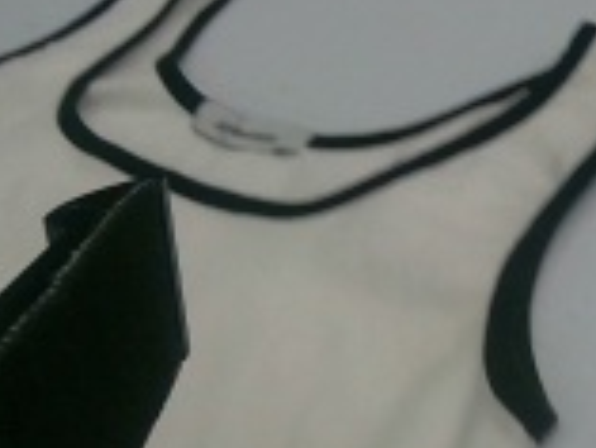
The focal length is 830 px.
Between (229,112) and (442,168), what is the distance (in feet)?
0.337

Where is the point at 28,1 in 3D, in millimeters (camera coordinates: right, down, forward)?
(-147, -124, 488)

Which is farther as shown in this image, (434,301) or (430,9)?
(430,9)

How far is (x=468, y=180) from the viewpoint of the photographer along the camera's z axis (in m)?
0.283

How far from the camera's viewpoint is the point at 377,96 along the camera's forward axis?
338 mm

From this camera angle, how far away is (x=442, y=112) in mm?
320

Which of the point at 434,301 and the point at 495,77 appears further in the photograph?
the point at 495,77

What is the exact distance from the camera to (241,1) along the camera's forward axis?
0.435 meters

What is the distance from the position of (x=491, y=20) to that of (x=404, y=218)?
0.140 meters

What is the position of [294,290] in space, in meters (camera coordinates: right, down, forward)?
(0.000, 0.021, 0.260)

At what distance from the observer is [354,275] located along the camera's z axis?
25.9 cm

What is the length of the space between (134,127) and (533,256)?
18.5 centimetres

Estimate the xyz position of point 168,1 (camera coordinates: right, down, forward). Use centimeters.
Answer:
(-6.4, -11.5, 44.1)

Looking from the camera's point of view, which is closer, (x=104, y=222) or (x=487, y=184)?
(x=104, y=222)

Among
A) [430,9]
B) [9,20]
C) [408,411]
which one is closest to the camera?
[408,411]

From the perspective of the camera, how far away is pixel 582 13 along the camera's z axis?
358 millimetres

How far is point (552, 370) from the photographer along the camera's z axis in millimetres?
215

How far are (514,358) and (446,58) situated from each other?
172mm

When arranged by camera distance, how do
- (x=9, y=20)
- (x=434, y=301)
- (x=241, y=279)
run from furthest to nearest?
(x=9, y=20) → (x=241, y=279) → (x=434, y=301)

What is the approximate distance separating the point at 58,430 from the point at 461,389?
0.506 feet

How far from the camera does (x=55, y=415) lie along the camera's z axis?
0.078 m

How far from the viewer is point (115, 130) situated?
1.173 feet

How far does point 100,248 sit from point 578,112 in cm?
25.1
